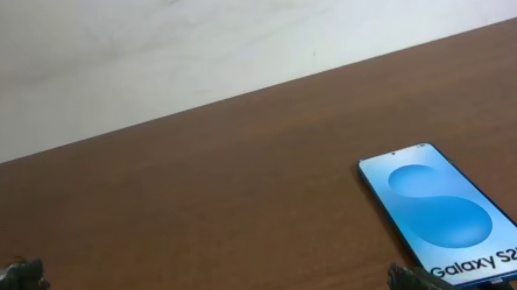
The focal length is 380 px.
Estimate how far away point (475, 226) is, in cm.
27.8
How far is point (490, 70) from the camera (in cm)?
47.1
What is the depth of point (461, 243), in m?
0.270
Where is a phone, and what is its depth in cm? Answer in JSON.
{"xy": [469, 246], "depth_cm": 26.6}
